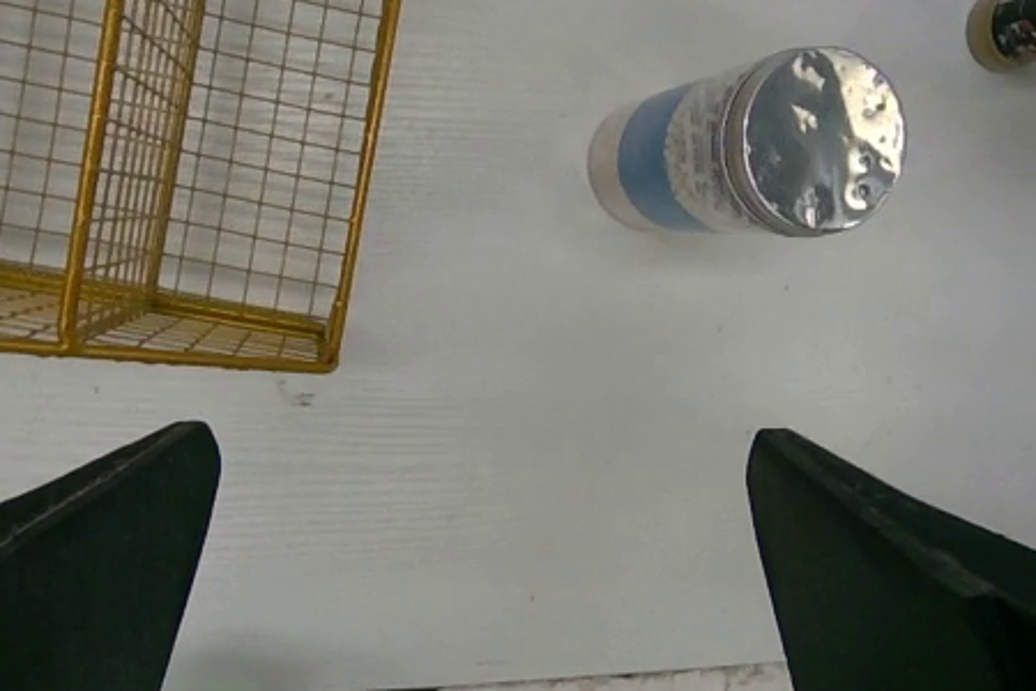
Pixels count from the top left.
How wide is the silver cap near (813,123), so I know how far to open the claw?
5.7 centimeters

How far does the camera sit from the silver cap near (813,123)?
26.9 centimeters

